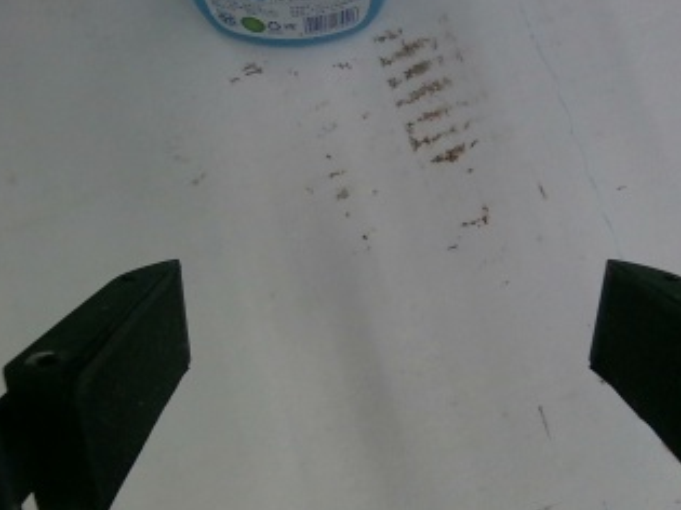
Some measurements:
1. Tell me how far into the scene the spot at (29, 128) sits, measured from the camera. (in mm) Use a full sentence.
The spot at (29, 128) has a depth from the camera of 223 millimetres.
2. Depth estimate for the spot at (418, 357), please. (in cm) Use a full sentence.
Relative to the camera, the spot at (418, 357) sits at a depth of 21.6 centimetres.
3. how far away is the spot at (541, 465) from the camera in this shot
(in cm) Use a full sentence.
The spot at (541, 465) appears at a camera distance of 21.3 centimetres.
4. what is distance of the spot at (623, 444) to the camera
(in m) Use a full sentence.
In this image, the depth of the spot at (623, 444) is roughly 0.215 metres.
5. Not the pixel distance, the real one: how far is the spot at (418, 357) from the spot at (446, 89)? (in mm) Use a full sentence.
A straight line from the spot at (418, 357) to the spot at (446, 89) would be 129 millimetres long.
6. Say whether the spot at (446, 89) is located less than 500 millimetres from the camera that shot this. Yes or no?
Yes.
